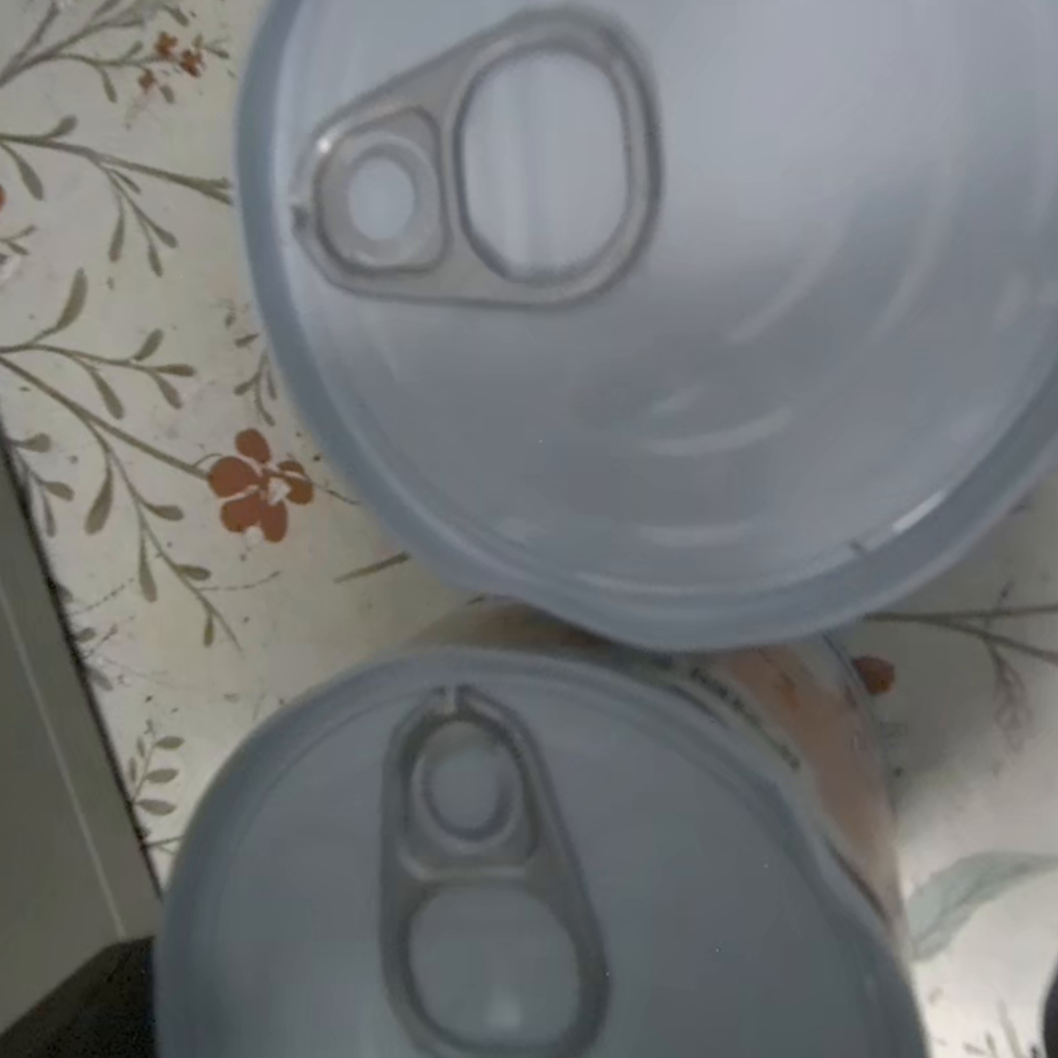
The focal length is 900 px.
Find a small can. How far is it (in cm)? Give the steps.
Location: (541, 1045)
Edges: (157, 952), (903, 952)
Size in pixels = 903 - 157 = 746 px
Actual size ≈ 7.2 cm
Depth = focal length * actual size / size in pixels = 900 * 7.2 / 746 = 8.7 cm
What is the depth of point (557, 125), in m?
0.073
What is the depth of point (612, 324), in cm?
7.4
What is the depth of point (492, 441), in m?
0.077
